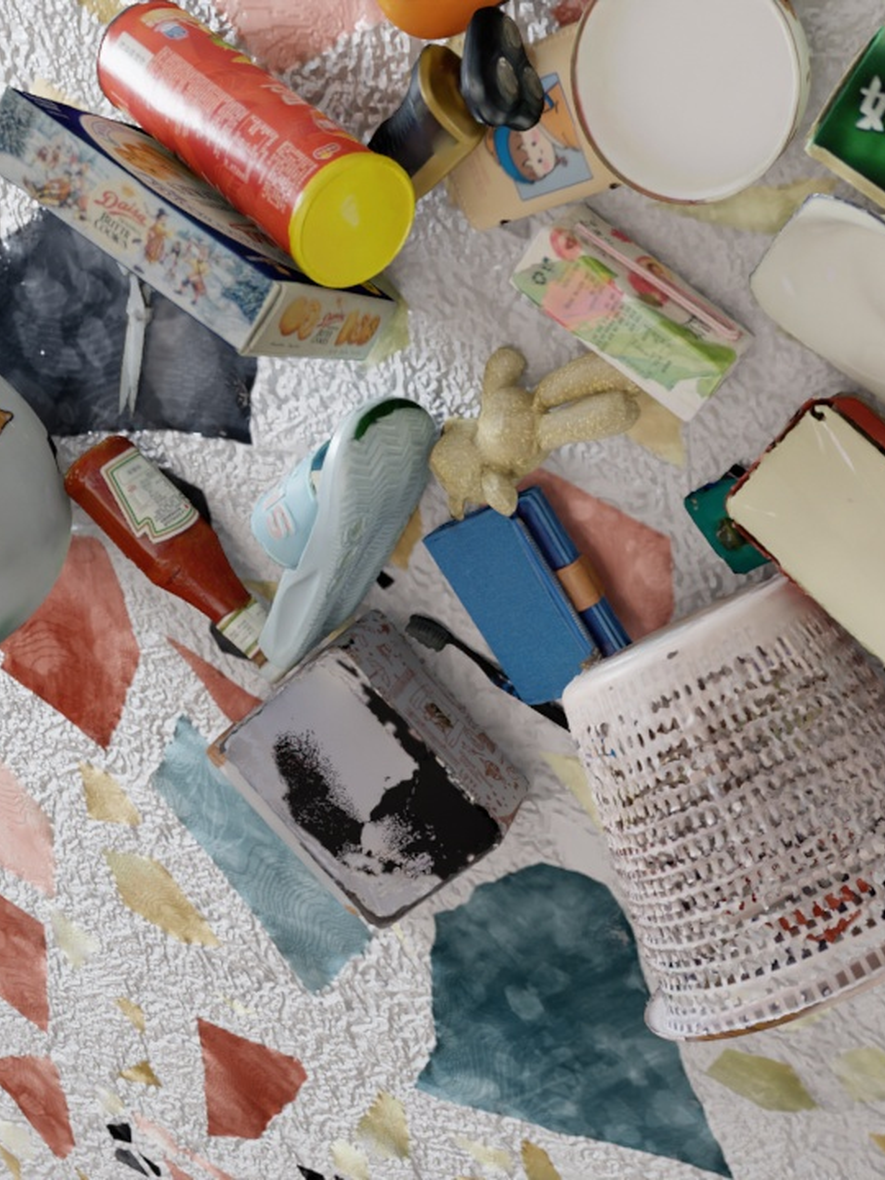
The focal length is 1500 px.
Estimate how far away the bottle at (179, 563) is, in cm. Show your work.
Endpoints: (71, 465), (265, 661)
Physical size ≈ 19.4 cm
Size in pixels = √((265 - 71)² + (661 - 465)²) = 276 px
Distance from the camera = focal length · physical size / size in pixels = 1500 · 19.4 / 276 = 105.4 cm
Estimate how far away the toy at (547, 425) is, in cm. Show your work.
Endpoints: (449, 511), (634, 383)
Physical size ≈ 12.8 cm
Size in pixels = √((634 - 449)² + (511 - 383)²) = 225 px
Distance from the camera = focal length · physical size / size in pixels = 1500 · 12.8 / 225 = 85.3 cm
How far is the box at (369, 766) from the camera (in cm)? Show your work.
Endpoints: (287, 674), (463, 873)
Physical size ≈ 18.8 cm
Size in pixels = √((463 - 287)² + (873 - 674)²) = 266 px
Distance from the camera = focal length · physical size / size in pixels = 1500 · 18.8 / 266 = 106.0 cm
